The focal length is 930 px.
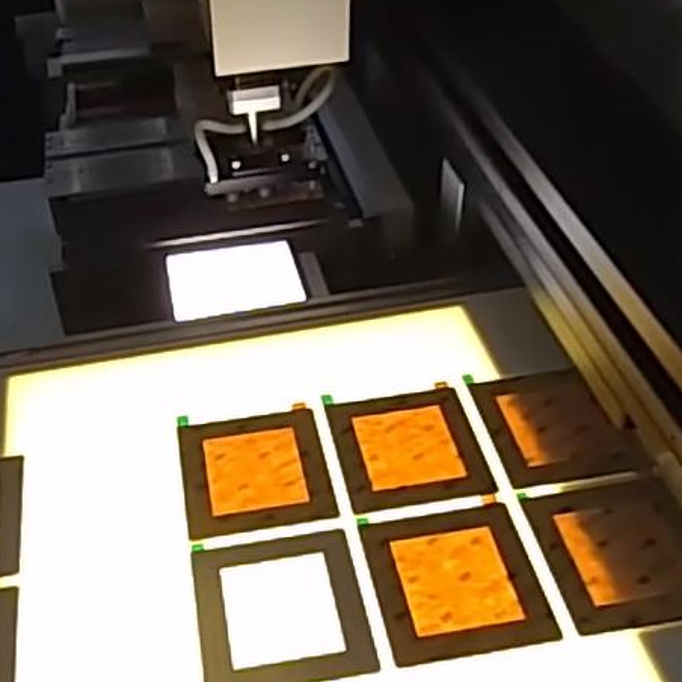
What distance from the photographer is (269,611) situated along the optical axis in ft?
1.47

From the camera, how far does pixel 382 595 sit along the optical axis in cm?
45.6

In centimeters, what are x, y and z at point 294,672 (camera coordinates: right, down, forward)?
(-2.1, 15.2, 42.9)

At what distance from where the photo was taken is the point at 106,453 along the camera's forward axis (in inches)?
20.50

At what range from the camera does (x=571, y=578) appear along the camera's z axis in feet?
1.51

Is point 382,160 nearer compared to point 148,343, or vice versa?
point 148,343

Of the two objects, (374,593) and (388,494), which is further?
(388,494)

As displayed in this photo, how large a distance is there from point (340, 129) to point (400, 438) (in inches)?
14.24

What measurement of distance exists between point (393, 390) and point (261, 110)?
0.27 metres

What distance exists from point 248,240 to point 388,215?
0.12 meters

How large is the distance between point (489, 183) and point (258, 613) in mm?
291

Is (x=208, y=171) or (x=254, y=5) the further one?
(x=208, y=171)

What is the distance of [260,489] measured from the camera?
0.50 meters

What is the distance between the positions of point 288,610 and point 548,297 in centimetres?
21.6

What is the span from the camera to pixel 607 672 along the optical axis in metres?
0.43

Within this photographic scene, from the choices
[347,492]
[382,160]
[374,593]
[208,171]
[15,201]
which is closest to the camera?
[374,593]

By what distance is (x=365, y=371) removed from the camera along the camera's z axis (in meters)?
0.57

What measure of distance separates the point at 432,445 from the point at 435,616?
0.11m

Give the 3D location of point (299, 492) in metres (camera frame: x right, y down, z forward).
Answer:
(-0.023, 0.082, 0.502)

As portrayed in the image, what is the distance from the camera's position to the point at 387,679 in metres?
0.43

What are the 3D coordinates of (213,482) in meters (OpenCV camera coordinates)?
(-0.070, 0.077, 0.506)

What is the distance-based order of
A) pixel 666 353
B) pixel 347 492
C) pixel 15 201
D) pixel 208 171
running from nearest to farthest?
pixel 666 353, pixel 347 492, pixel 208 171, pixel 15 201

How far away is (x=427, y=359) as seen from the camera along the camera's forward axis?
0.58 metres
